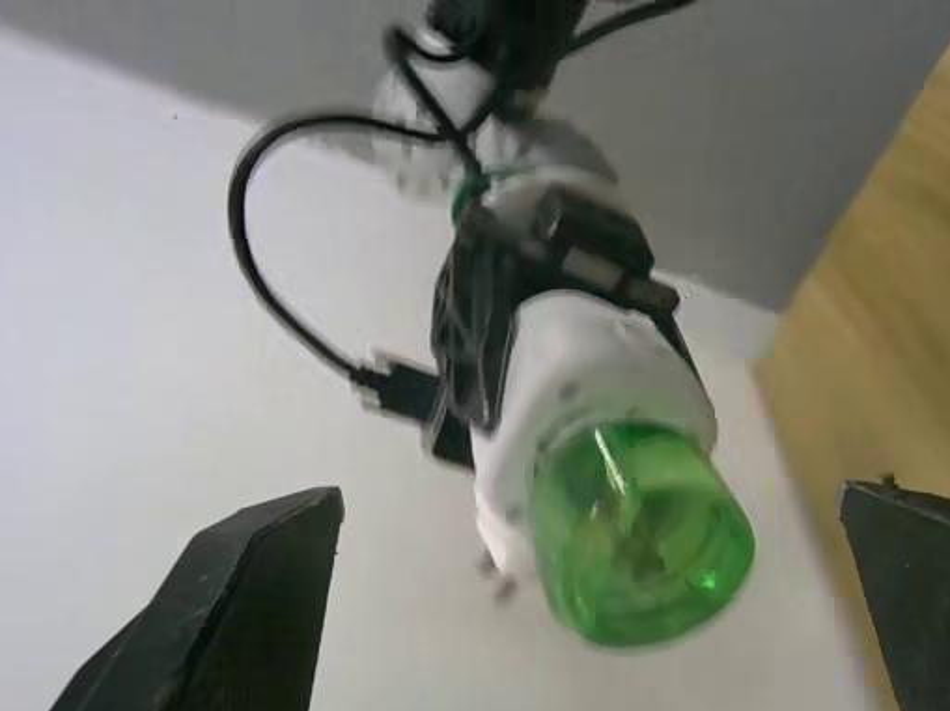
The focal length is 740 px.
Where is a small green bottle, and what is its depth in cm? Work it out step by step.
Pixel: (678, 545)
Edges: (614, 423), (668, 639)
Apparent span = √((668 − 614)² + (639 − 423)²) = 223 px
Physical span ≈ 4.6 cm
Depth = focal length × physical span / apparent span = 740 × 4.6 / 223 = 15.3 cm
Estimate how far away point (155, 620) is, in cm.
6.6
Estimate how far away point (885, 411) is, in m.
0.468
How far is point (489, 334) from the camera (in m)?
0.191
